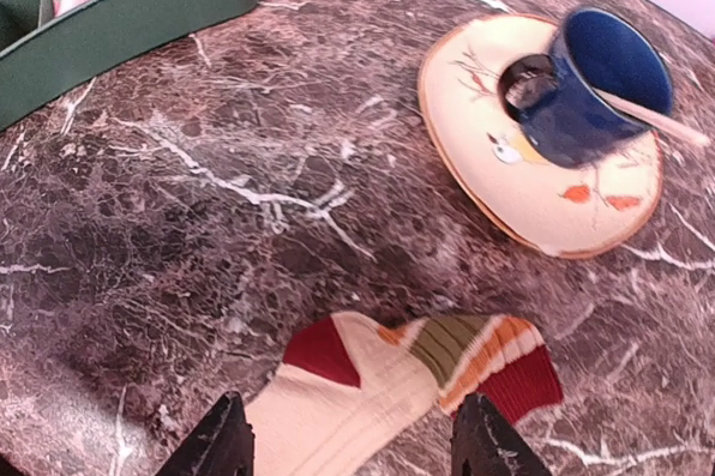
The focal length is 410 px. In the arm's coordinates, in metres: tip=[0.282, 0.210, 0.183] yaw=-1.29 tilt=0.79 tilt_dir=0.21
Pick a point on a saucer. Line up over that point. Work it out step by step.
Saucer: at (574, 214)
Spot straight below the gripper: (337, 373)
Offset right in the image ~ 0.165 m
Offset up in the image ~ 0.103 m
Image right, in the arm's axes = (cos(yaw), sin(yaw)) = (cos(-1.29), sin(-1.29)) = (0.277, -0.961)
Image up, in the arm's axes = (-sin(yaw), cos(yaw)) = (0.961, 0.277)
Move = offset right * image right + offset up * image up = 0.165 * (0.277, -0.961) + 0.103 * (0.961, 0.277) = (0.145, -0.130) m
Goal = tip + move = (0.282, 0.210) + (0.145, -0.130) = (0.427, 0.080) m
Distance to move = sqrt(0.145**2 + (-0.130)**2) = 0.195 m
Already lined up (within 0.02 m)? 0.195 >= 0.02, so no
